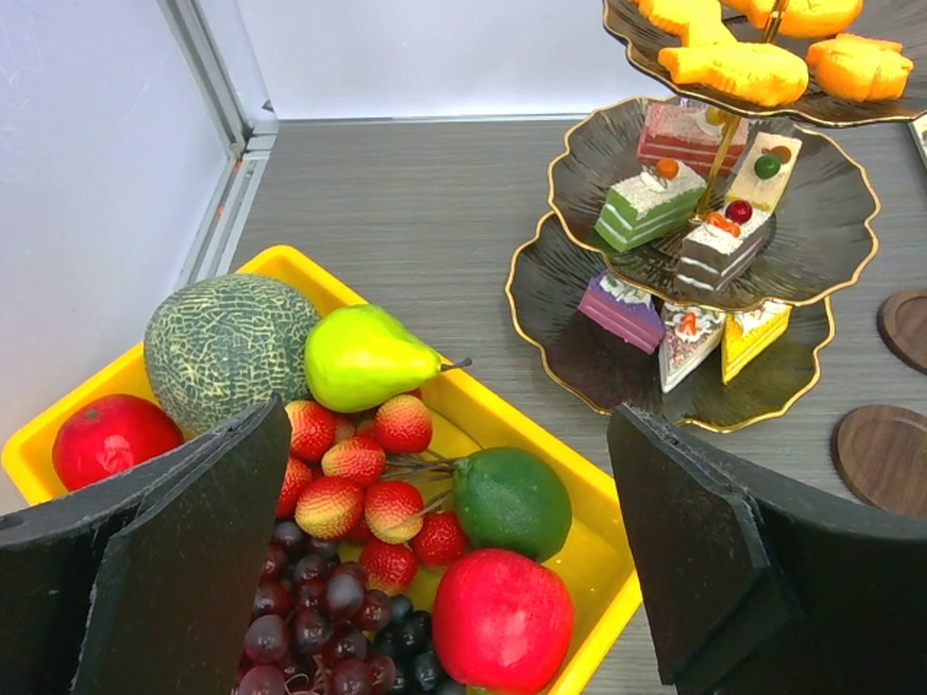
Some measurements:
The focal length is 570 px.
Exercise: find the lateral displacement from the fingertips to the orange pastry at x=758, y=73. Right by 12.9 cm.
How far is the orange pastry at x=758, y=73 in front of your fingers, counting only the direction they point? 16.1 cm.
